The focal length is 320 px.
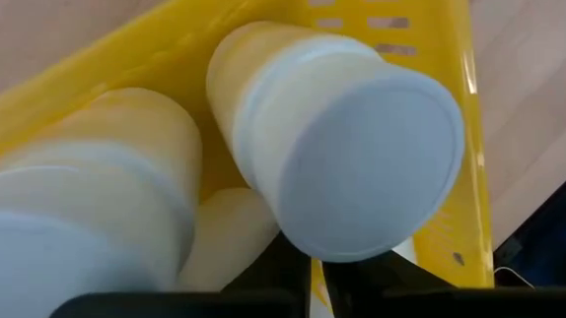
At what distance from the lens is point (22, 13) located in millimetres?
92

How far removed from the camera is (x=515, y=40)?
0.501 ft

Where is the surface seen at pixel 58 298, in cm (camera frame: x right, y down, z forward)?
(-3.8, 2.4, 5.3)

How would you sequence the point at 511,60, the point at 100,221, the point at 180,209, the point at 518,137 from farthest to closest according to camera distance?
the point at 518,137, the point at 511,60, the point at 180,209, the point at 100,221

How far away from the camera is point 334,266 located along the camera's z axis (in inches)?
3.30

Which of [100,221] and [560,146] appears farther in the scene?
[560,146]

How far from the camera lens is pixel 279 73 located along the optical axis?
0.248 ft

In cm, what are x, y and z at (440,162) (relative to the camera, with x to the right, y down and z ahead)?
(3.3, 0.1, 6.6)

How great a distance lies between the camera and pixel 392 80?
0.058m

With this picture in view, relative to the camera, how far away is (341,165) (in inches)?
2.41

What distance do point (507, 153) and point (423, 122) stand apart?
0.161 metres

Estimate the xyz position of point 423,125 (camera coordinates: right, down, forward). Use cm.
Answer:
(2.7, -0.7, 6.2)

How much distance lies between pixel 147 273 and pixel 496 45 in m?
0.174

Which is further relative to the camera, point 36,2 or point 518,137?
point 518,137

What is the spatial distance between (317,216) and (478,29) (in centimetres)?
13.5

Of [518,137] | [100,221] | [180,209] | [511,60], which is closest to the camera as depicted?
[100,221]

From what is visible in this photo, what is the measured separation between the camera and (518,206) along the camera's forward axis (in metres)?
0.210

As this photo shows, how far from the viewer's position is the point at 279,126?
0.065m

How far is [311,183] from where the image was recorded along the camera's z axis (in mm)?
61

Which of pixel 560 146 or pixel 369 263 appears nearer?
pixel 369 263
